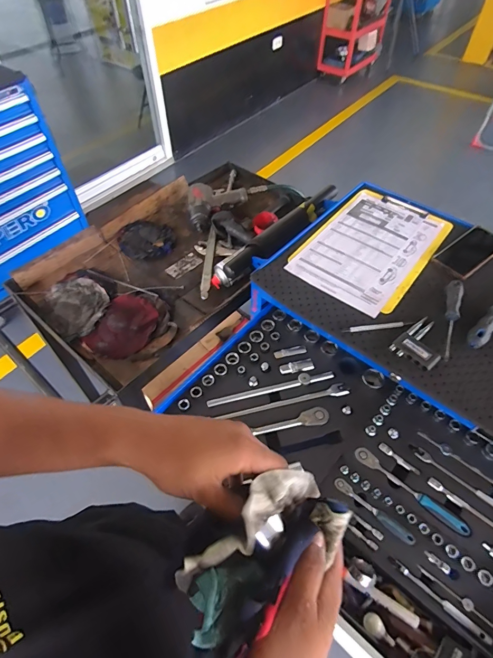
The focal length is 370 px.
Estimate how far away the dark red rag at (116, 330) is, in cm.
85.9
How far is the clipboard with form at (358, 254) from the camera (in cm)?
81.8
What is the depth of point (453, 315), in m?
0.67
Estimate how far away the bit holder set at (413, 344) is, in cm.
65.2
